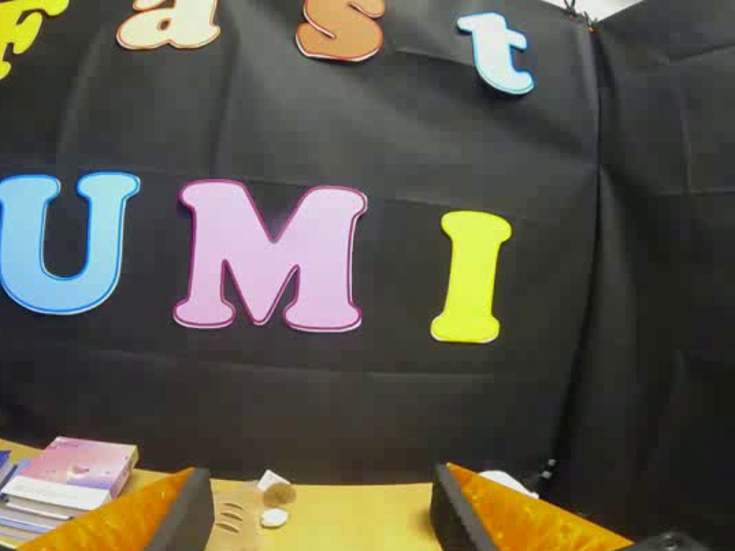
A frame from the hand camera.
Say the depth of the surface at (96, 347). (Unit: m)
0.762 m
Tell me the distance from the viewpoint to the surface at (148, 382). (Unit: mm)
785 mm
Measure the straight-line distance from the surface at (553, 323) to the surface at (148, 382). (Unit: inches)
35.2 in
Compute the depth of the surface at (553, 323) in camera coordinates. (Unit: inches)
38.7 in
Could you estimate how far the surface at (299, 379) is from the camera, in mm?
849 mm
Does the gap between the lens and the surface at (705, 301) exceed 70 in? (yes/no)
No
